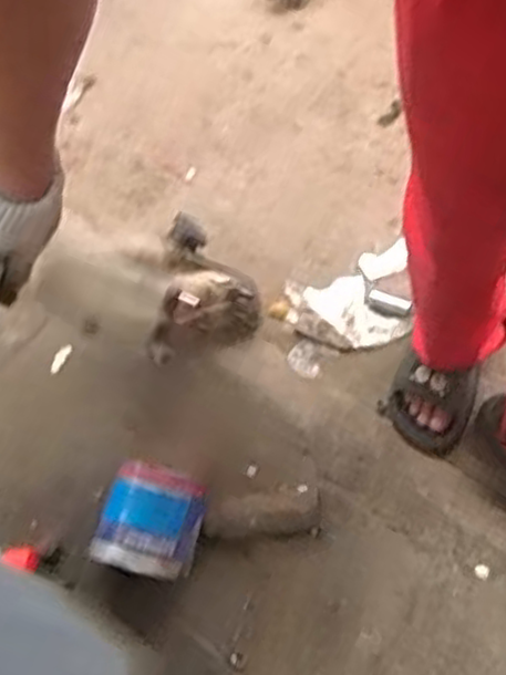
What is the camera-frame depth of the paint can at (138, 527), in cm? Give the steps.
Edge pixels: (166, 467), (131, 574)
Physical size parallel to the image plane ≈ 13.7 cm
Size in pixels = √((166 − 131)² + (574 − 467)²) = 113 px
Focal length ≈ 780 px
Depth = focal length × physical size / size in pixels = 780 × 13.7 / 113 = 94.6 cm
